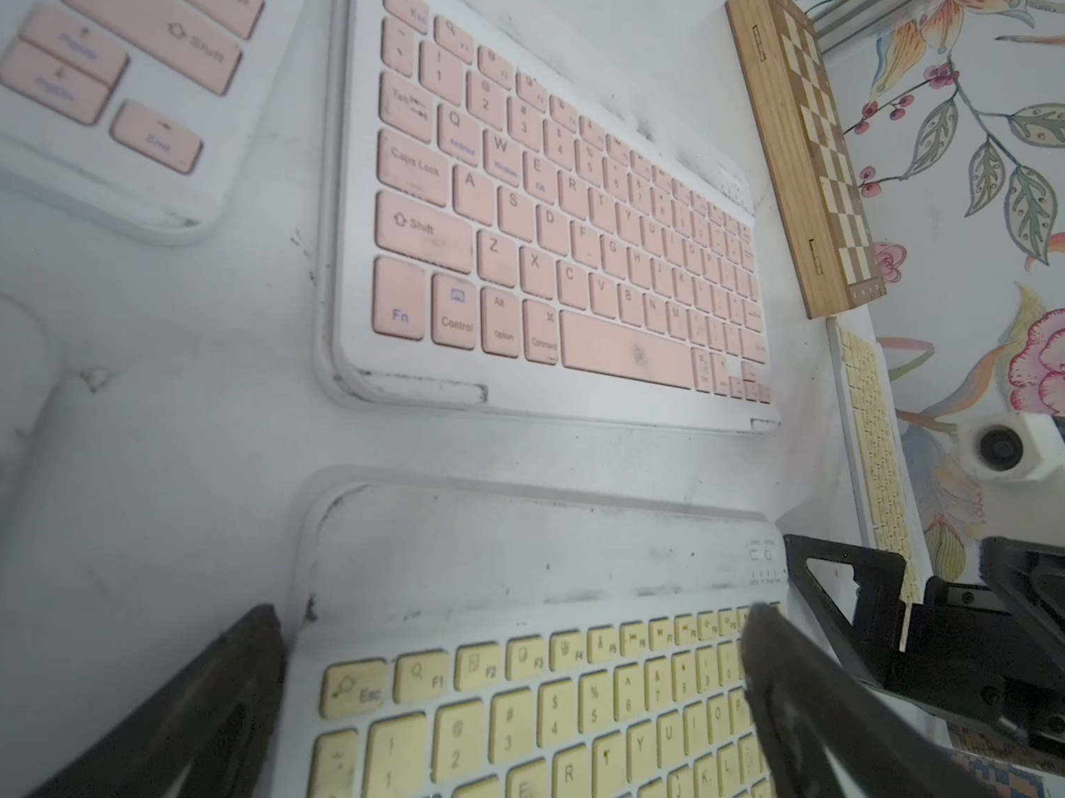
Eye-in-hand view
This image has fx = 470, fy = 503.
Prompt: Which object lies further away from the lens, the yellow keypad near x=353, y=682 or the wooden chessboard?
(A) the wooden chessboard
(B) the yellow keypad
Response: A

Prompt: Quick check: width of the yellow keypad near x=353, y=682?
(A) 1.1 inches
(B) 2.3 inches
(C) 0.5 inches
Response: C

